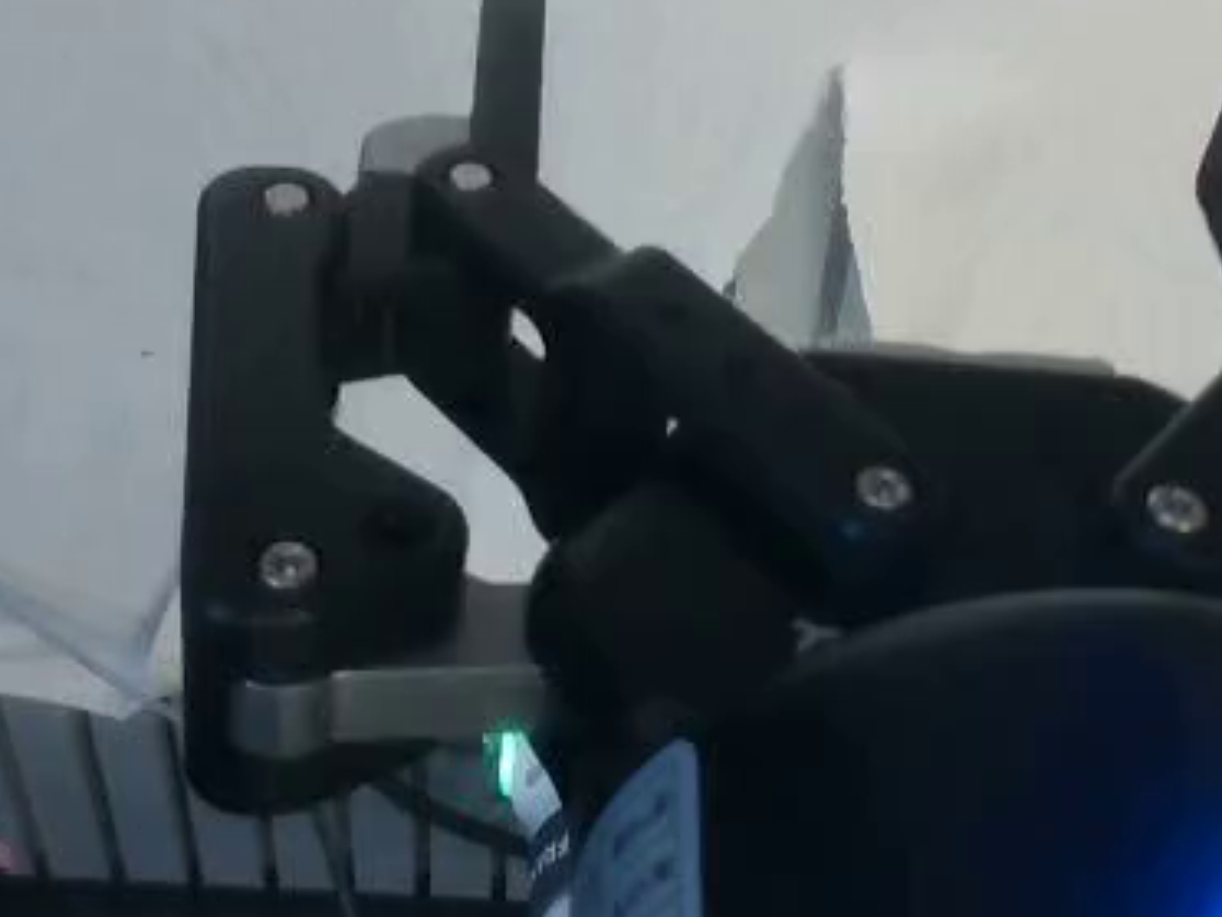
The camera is 525 millimetres above the table.
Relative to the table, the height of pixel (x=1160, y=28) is 0 millimetres.
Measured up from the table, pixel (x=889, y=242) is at 24 millimetres.
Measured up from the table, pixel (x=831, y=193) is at 18 millimetres.
